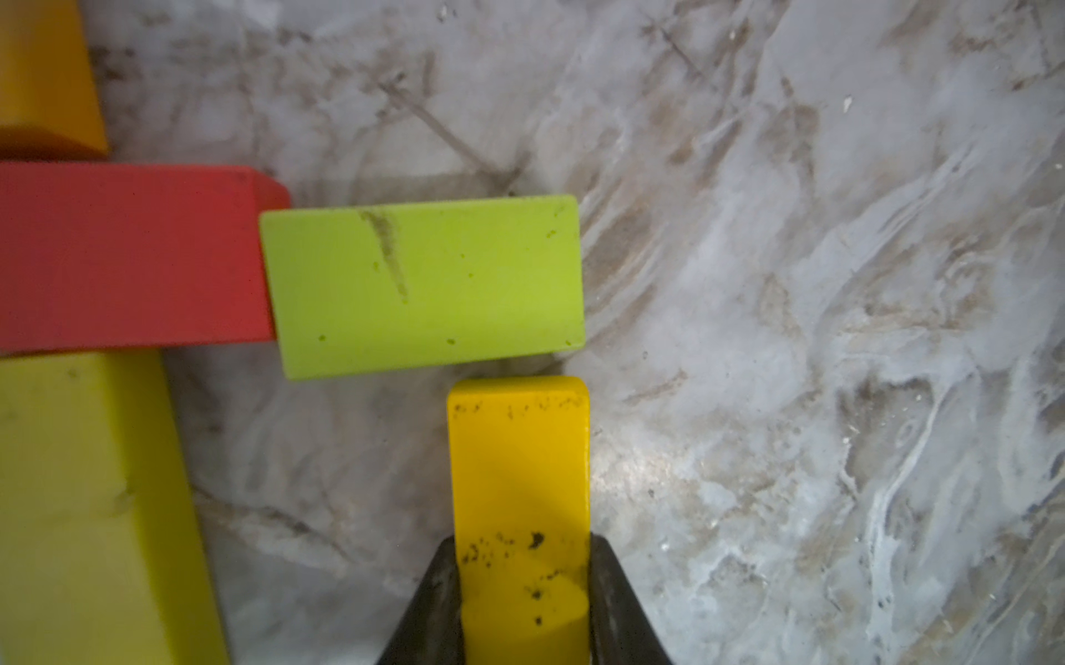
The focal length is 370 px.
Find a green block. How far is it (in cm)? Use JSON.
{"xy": [423, 284], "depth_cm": 7.4}
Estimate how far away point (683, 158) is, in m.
0.094
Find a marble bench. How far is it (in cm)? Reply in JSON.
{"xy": [806, 346], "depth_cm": 10.6}
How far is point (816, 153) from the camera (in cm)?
9.9
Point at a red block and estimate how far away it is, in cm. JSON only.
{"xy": [126, 253], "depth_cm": 6.5}
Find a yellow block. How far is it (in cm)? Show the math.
Pixel: (518, 460)
Endpoints: (454, 521), (590, 520)
Apparent span = sqrt((590 - 454)**2 + (521 - 520)**2) = 136 px
Actual span ~ 2.9 cm
Depth = focal length * actual span / apparent span = 370 * 2.9 / 136 = 7.9 cm
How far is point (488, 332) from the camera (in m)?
0.077
